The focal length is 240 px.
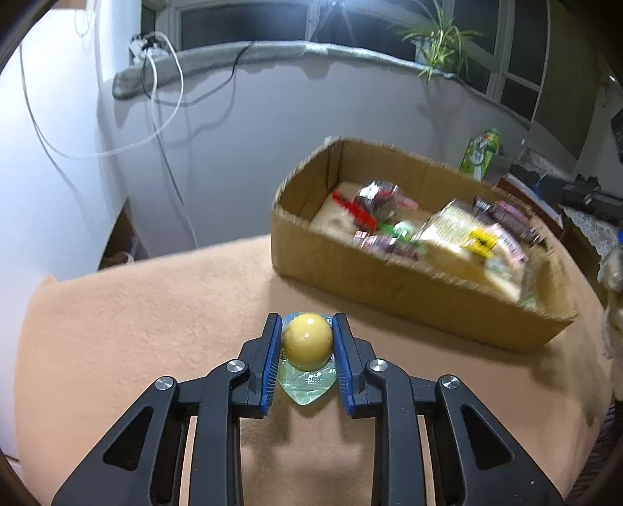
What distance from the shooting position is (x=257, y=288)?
0.18m

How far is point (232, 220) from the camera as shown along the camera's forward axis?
2.127 ft

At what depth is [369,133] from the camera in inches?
22.40

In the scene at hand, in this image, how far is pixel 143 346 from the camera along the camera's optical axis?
5.25 inches

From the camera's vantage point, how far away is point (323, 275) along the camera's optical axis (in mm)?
159

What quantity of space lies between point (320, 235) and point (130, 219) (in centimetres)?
64.3

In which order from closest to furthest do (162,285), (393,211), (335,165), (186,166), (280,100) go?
(162,285) < (393,211) < (335,165) < (280,100) < (186,166)

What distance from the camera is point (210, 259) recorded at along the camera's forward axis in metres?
0.19

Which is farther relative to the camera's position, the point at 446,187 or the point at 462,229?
the point at 446,187

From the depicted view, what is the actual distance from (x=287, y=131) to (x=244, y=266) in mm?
447

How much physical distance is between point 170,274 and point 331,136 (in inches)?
20.67

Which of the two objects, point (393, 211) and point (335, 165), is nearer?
point (393, 211)

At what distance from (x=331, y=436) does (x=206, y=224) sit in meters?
0.63

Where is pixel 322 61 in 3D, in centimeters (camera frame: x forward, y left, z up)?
(40.0, -3.5, 44.1)

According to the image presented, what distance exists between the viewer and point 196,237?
2.134 ft

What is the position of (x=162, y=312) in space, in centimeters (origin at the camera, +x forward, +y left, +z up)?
(15.3, 10.9, -4.1)

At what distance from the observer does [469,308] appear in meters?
0.12
